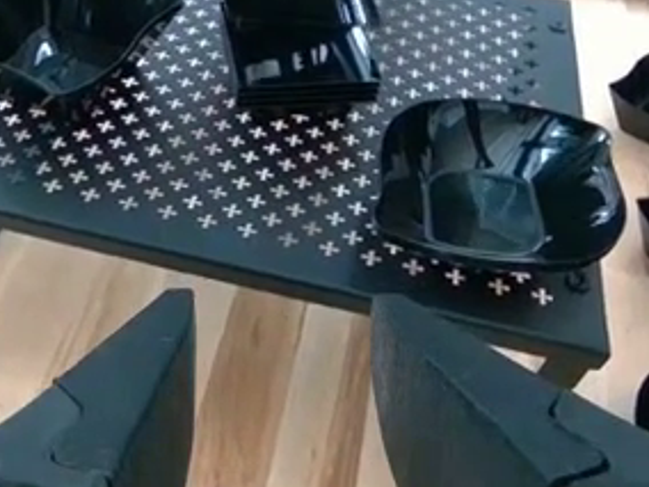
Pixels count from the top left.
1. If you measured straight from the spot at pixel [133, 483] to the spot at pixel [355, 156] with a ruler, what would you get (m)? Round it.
About 0.27 m apart.
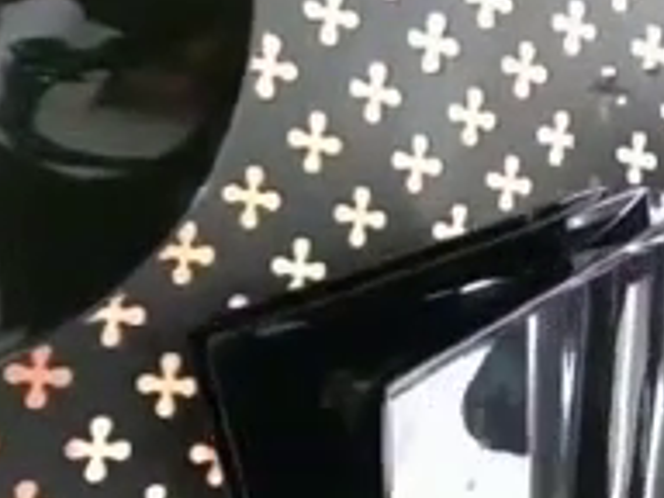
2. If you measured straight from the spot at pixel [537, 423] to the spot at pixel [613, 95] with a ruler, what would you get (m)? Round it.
About 0.06 m apart.
